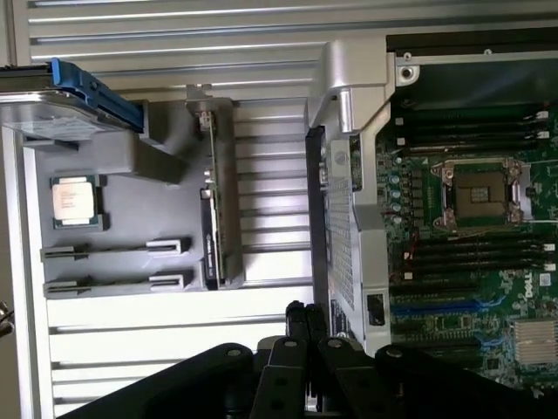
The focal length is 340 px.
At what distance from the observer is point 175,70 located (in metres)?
0.376

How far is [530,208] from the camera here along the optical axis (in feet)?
1.136

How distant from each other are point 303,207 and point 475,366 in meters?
0.250

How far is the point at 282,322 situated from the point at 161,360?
0.142 metres

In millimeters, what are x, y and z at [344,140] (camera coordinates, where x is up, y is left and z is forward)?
(47, -43, 224)

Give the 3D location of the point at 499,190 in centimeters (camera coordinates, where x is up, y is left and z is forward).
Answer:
(2.4, -23.2, 35.8)

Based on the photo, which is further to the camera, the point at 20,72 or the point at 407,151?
the point at 407,151

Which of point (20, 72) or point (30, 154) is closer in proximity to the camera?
point (20, 72)

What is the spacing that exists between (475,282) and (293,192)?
0.216 meters

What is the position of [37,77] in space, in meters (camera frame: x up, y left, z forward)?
(0.088, 0.156, 0.219)

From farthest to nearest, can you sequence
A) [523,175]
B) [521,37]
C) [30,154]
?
[30,154] > [523,175] > [521,37]

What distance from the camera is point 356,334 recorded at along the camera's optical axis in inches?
9.12

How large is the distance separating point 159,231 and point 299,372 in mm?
309

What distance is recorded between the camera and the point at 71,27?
14.80 inches

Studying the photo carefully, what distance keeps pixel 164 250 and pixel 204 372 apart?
27.9cm

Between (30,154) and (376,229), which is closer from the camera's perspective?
(376,229)

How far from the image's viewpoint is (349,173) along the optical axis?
22.5 centimetres

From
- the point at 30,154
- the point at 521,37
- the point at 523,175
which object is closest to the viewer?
the point at 521,37

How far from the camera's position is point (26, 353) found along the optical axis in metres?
0.378

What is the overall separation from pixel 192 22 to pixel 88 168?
0.196 meters

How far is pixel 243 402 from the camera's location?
0.317ft

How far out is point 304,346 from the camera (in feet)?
0.354

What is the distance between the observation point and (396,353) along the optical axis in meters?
0.102
